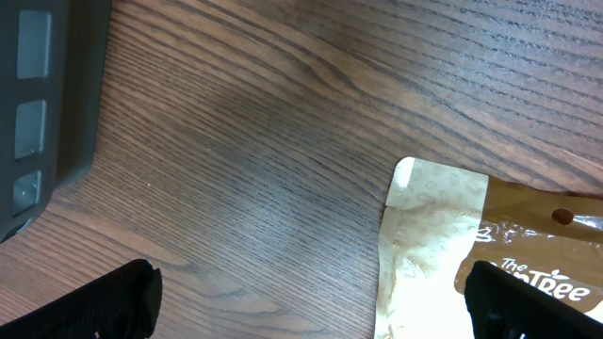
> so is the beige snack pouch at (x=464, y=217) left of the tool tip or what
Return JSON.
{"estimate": false}
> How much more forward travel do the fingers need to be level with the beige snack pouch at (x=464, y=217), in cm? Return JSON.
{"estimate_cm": 6.1}
